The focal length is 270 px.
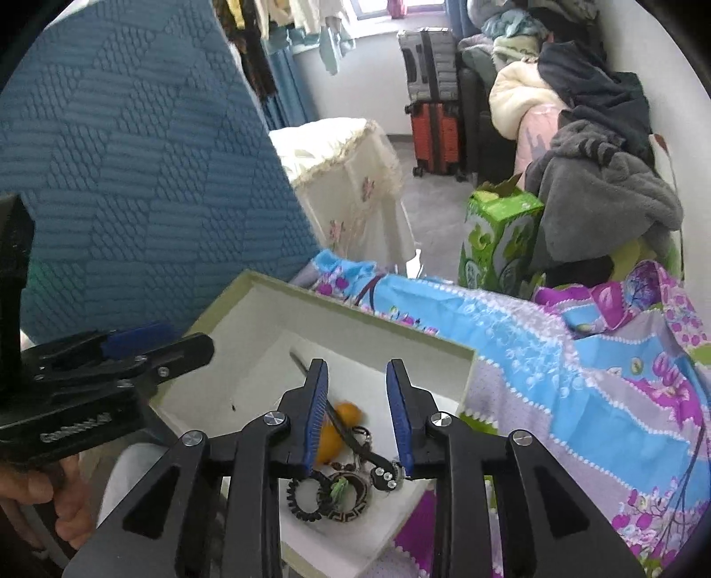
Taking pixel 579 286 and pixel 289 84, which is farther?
pixel 289 84

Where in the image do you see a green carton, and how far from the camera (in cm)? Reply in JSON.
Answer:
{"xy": [498, 240], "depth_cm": 55.3}

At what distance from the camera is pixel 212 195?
0.248 m

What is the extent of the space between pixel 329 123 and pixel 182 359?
598mm

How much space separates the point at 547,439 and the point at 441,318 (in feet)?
0.607

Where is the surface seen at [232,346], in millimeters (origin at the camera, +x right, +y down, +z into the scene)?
(-137, 56, 286)

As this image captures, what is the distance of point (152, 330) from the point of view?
0.156 meters

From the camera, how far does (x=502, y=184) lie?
0.571 metres

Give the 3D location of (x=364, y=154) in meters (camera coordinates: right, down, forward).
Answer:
(0.024, -0.307, 0.530)

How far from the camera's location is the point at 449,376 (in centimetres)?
20.7

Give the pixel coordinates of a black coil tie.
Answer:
(302, 494)

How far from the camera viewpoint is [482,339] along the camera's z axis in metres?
0.266

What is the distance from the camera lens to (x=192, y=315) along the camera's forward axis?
25.7cm

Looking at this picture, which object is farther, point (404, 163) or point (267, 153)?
point (404, 163)

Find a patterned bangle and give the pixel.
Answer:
(351, 511)

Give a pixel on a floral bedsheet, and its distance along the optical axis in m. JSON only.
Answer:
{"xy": [578, 356], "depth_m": 0.224}

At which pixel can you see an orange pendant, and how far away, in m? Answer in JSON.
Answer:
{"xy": [331, 438], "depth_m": 0.228}

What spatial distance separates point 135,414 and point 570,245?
634 millimetres

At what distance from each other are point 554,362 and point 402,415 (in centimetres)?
24.0

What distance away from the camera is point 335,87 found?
168.9 centimetres

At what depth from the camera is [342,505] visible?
19.1 centimetres

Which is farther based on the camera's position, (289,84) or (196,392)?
(289,84)
